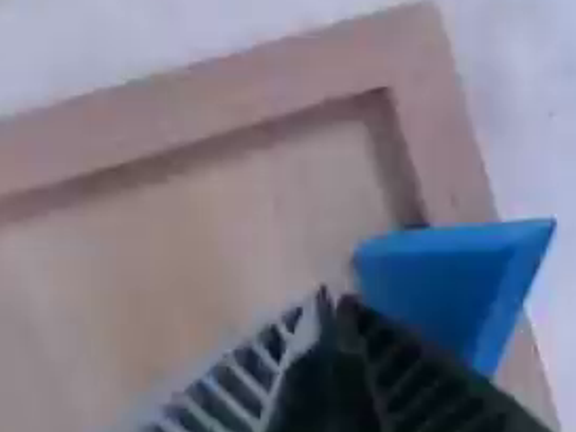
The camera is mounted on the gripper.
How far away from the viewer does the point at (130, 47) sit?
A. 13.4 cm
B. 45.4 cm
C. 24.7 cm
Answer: A
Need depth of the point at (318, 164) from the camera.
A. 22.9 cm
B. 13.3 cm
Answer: B
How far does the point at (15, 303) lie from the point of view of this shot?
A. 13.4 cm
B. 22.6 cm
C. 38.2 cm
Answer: A
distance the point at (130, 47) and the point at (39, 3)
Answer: 1.3 cm
